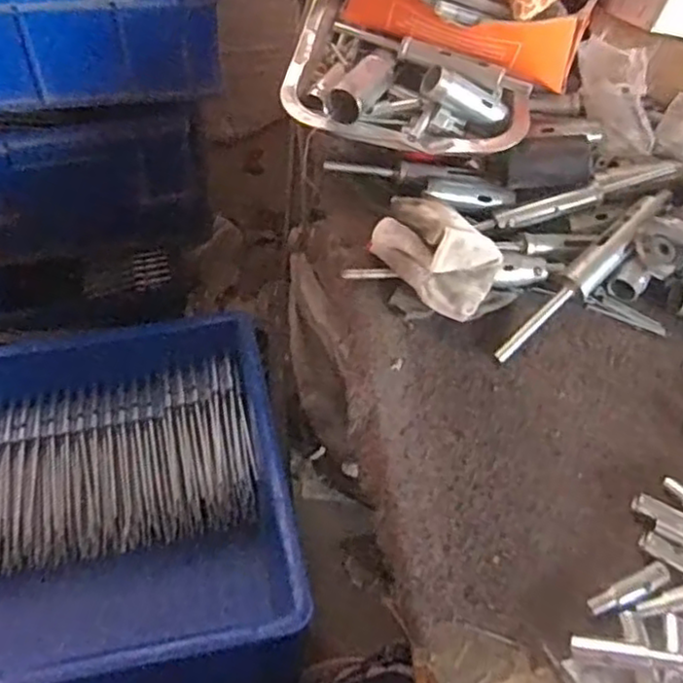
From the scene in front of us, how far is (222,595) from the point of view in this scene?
654 mm

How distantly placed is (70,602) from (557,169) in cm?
54.7

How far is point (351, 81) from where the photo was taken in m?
0.480

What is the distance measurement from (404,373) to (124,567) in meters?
0.376

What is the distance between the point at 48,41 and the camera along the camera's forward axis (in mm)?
687

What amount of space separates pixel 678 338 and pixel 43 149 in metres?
0.677

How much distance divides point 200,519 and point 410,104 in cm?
43.6

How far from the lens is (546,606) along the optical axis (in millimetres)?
386

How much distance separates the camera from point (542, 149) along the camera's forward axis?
1.617 ft

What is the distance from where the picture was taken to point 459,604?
1.256ft

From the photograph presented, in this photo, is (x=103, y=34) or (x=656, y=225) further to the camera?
(x=103, y=34)

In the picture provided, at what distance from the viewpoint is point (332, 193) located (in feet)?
1.673

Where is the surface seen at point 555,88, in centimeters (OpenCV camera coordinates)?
(16.6, -19.9, 52.0)

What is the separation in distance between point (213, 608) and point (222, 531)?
0.073m

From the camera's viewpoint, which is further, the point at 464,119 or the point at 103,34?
the point at 103,34

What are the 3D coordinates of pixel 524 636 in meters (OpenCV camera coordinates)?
(0.092, 0.142, 0.379)

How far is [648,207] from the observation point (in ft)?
1.638

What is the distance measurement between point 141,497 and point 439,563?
383 mm

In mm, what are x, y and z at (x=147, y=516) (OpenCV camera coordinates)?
(-180, 154, 690)

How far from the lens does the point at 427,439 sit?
427 millimetres
